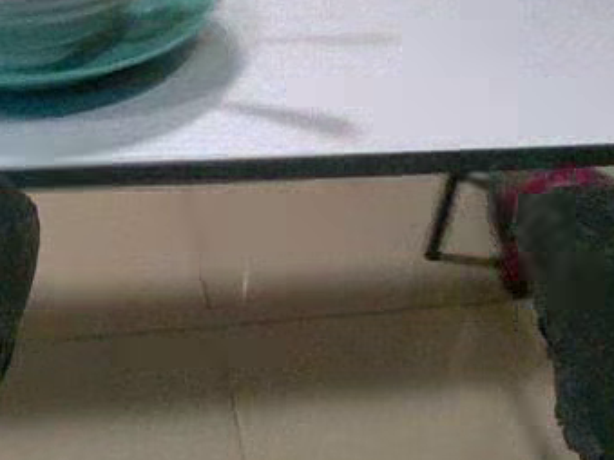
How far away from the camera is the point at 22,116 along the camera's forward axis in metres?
0.352

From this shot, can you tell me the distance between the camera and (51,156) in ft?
1.086

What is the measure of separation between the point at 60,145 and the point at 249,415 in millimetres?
745

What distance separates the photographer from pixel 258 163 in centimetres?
35.3

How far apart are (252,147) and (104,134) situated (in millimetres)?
74

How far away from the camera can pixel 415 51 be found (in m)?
0.467

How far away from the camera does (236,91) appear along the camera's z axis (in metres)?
0.401

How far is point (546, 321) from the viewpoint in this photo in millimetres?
98

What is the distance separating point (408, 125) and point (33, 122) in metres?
0.194

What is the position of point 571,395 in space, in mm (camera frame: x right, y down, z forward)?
(30, 19, 91)

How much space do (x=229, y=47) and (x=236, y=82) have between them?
41mm

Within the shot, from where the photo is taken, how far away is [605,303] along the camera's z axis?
0.084 meters

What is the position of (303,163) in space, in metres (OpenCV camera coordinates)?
(-0.002, -0.033, 0.360)

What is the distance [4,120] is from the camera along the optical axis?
0.348 metres

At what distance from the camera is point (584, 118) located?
427 millimetres

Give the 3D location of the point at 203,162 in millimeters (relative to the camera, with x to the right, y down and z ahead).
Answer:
(-49, -32, 345)
